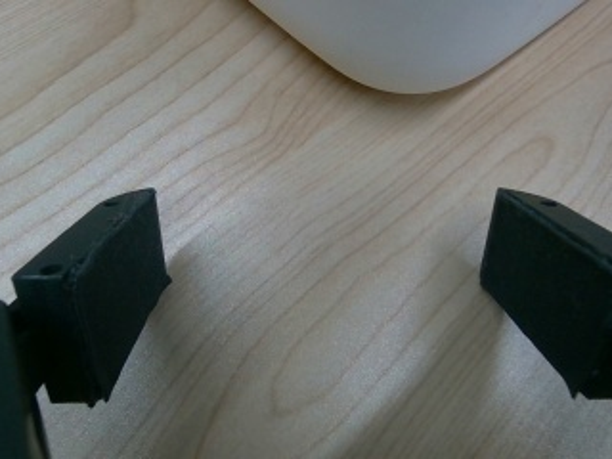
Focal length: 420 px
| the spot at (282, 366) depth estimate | 9.3 centimetres. |
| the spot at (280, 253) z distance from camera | 10.5 centimetres. |
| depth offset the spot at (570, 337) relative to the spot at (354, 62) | -4.3 centimetres. |
